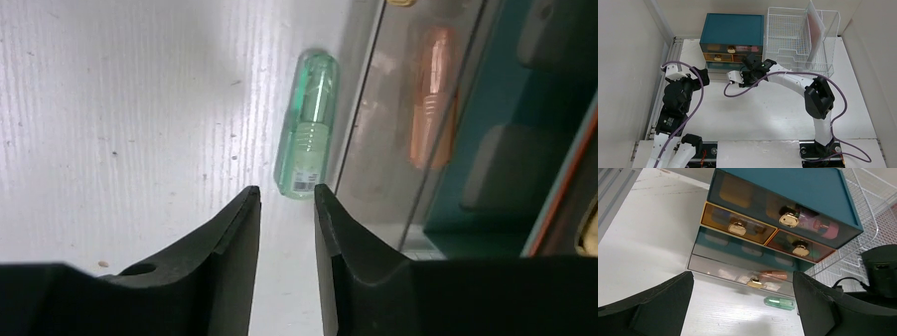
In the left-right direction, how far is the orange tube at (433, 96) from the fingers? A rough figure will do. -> 3 inches right.
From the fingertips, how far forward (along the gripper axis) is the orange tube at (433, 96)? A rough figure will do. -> Approx. 4 inches.
